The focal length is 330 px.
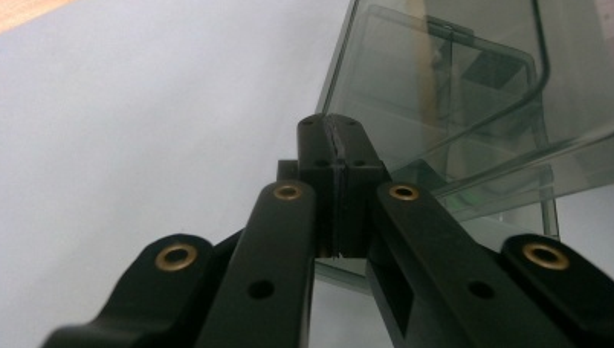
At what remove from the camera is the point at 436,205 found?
3.05 inches

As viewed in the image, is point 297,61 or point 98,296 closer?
point 98,296

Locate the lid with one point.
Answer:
[442, 81]

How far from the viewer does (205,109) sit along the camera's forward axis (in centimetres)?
22.8

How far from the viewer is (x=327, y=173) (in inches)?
3.56

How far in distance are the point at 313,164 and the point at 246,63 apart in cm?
18.7

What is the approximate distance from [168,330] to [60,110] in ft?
0.731

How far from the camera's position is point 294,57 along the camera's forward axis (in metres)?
0.265

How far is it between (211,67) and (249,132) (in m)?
0.064

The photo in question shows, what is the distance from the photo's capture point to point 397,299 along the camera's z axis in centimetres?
7.6

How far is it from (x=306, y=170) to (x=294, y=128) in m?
0.143

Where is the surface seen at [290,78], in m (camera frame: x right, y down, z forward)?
(-0.012, -0.073, 0.253)

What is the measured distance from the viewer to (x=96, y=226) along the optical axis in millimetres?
181

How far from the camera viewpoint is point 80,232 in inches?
7.02

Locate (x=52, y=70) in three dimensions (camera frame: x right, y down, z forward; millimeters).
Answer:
(-175, -71, 224)

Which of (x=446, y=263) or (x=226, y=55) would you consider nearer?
(x=446, y=263)

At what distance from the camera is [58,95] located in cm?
21.6

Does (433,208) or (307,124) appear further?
(307,124)
